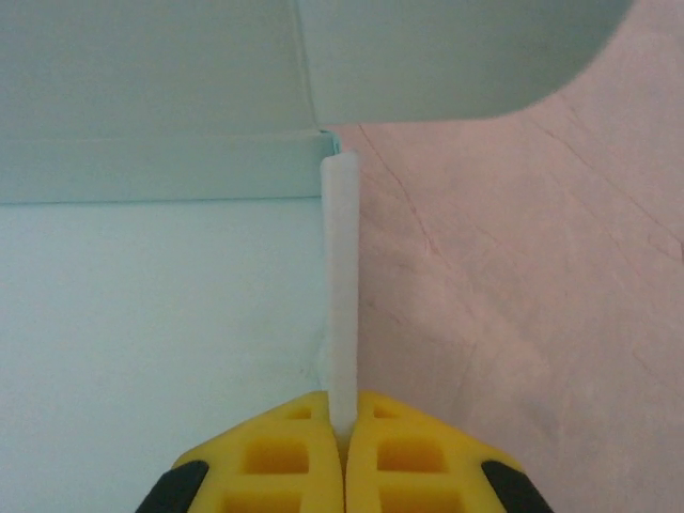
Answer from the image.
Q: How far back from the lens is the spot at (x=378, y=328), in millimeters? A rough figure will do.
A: 119 millimeters.
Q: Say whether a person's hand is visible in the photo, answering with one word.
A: No
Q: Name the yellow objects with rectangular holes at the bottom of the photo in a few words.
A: The gripper's fingers
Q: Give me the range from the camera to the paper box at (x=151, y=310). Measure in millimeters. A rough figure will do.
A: 122 millimeters.
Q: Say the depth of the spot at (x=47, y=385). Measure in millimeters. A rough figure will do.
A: 123 millimeters.
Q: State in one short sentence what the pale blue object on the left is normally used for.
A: It is normally used for holding or storing things.
